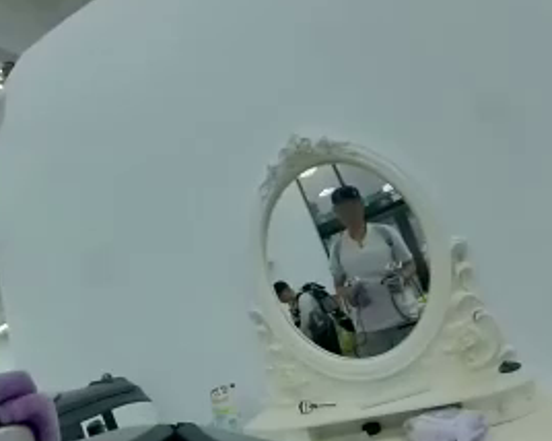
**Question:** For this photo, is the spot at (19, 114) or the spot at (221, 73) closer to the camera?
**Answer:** That's the spot at (221, 73).

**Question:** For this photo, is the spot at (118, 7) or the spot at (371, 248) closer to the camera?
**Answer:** That's the spot at (371, 248).

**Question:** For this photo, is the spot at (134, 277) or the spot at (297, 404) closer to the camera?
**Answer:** That's the spot at (297, 404).

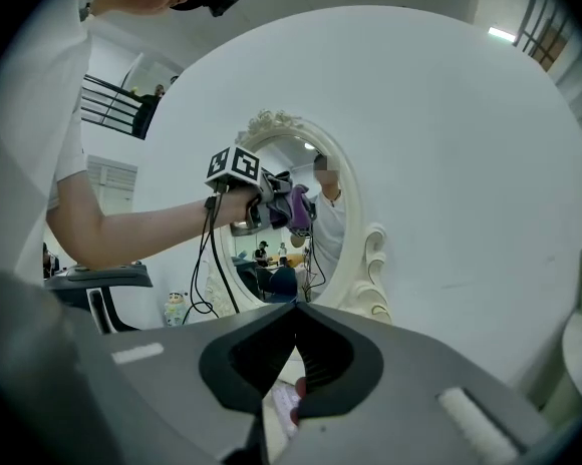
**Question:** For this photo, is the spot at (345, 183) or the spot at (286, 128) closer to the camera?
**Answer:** That's the spot at (345, 183).

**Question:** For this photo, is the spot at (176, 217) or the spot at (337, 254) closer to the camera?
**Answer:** That's the spot at (176, 217).

